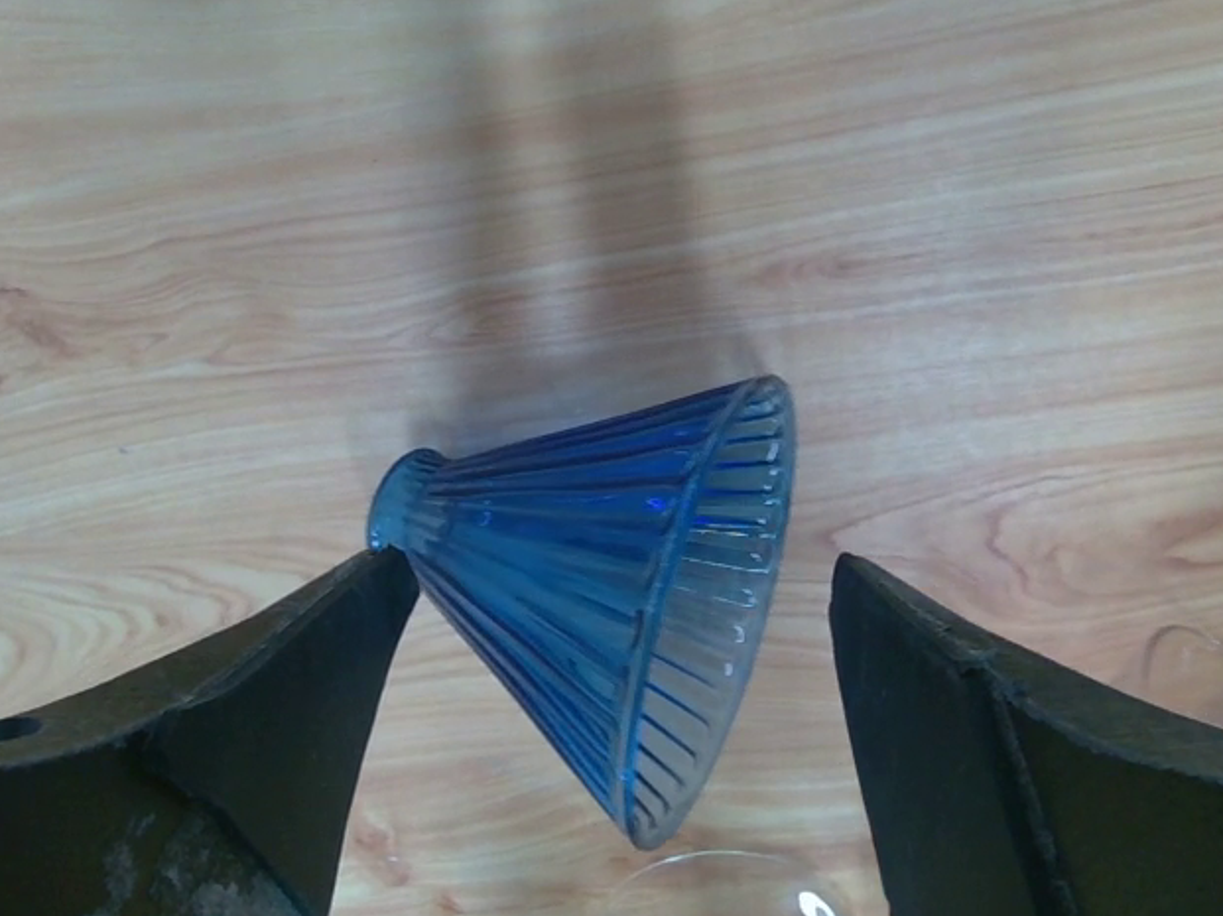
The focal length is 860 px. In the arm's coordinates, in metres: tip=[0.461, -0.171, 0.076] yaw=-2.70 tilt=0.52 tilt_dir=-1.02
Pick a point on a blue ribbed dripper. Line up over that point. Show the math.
Blue ribbed dripper: pixel (615, 582)
Where the gripper would land: (609, 568)
Offset right in the image ≈ 0.002 m
Offset up in the image ≈ 0.006 m
Image right, in the arm's axes = (cos(yaw), sin(yaw)) = (cos(-2.70), sin(-2.70)) = (-0.904, -0.427)
Image up, in the arm's axes = (-sin(yaw), cos(yaw)) = (0.427, -0.904)
Move = offset right * image right + offset up * image up = 0.002 * (-0.904, -0.427) + 0.006 * (0.427, -0.904) = (0.001, -0.006) m
Goal = tip + move = (0.461, -0.171) + (0.001, -0.006) = (0.462, -0.177) m
Length of the move = sqrt(0.001^2 + (-0.006)^2) = 0.006 m
Lined up already (within 0.02 m)? 0.006 < 0.02, so yes
